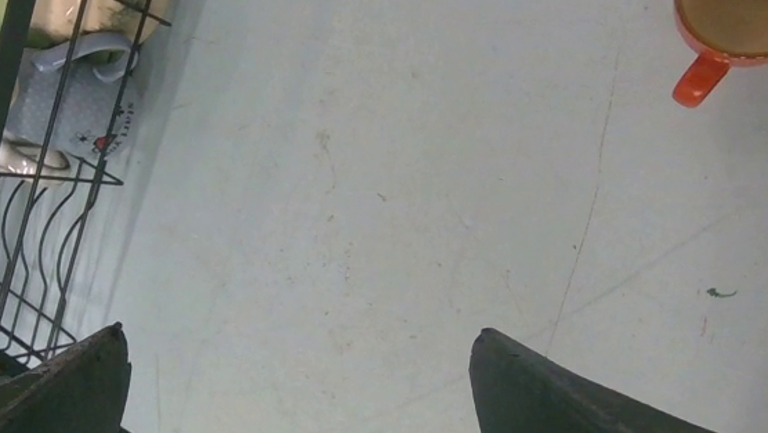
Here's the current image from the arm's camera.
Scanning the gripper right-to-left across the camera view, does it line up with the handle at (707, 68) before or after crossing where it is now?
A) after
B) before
B
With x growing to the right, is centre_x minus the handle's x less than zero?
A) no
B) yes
B
